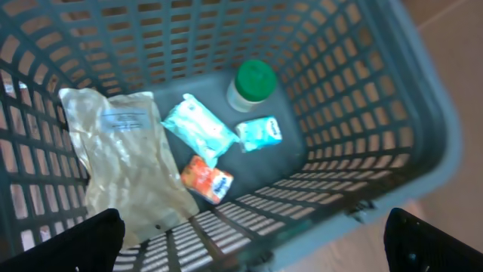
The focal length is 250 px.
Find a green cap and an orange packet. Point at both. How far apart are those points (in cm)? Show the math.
Green cap: at (255, 79), depth ≈ 40.0 cm
Orange packet: at (207, 180), depth ≈ 39.8 cm
Offset across the image ≈ 18.2 cm
Depth offset = 40.0 - 39.8 = 0.2 cm
Distance = sqrt(offset across the image^2 + depth offset^2) = sqrt(18.2^2 + 0.2^2) = 18.2 cm
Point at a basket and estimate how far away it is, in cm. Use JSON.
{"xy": [367, 152], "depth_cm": 34.6}
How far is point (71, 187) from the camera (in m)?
0.27
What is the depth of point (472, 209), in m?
0.50
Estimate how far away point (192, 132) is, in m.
0.41
